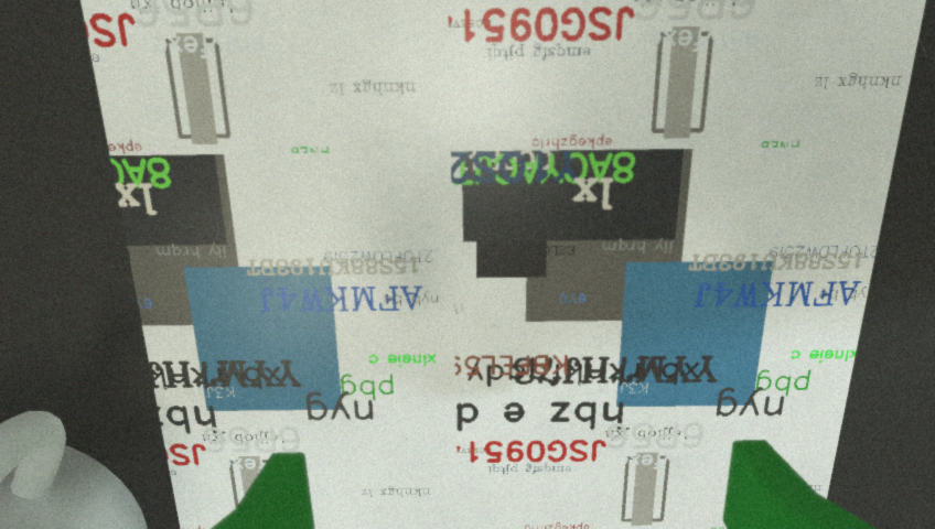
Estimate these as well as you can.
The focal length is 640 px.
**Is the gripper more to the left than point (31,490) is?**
nope

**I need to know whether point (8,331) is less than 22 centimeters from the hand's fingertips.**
yep

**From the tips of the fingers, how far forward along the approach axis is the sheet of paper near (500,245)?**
6.6 centimeters

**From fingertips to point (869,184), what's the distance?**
12.8 centimeters

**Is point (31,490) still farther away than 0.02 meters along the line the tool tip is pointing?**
yep

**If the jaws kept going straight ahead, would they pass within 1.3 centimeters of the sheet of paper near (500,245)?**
nope

